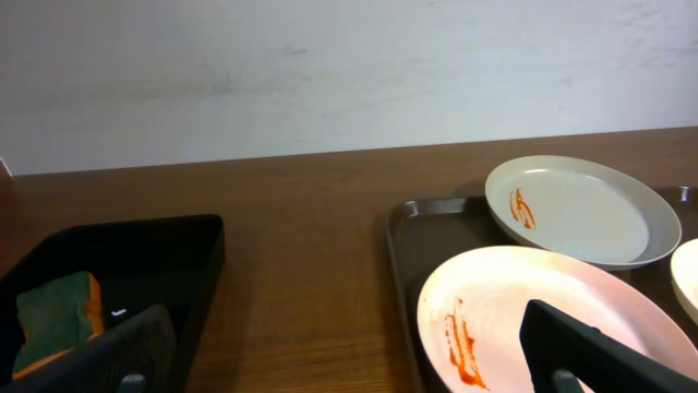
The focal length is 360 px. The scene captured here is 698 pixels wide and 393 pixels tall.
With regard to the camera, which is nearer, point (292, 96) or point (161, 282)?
point (161, 282)

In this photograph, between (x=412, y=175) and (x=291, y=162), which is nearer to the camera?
(x=412, y=175)

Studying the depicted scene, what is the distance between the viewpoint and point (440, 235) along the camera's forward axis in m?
0.400

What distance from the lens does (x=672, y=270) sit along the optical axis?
30.1 centimetres

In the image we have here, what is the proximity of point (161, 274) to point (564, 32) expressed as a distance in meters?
0.655

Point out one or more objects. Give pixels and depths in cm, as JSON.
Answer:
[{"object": "white plate", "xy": [513, 317], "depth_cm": 29.5}]

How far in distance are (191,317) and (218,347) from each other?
42 millimetres

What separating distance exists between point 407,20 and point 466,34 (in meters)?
0.095

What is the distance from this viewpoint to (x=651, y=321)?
0.271 m

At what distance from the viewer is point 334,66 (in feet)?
1.789

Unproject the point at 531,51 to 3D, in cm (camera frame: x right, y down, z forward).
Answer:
(28.8, -23.2, 55.9)

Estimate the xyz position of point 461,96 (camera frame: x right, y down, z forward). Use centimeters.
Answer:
(18.5, -16.8, 58.7)

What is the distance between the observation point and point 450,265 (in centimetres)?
32.4

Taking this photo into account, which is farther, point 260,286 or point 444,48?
point 444,48

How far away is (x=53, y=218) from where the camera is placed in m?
0.473

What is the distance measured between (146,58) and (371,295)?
477mm

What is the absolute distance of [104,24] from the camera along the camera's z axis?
0.494 meters

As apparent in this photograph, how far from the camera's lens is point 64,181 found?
22.51 inches
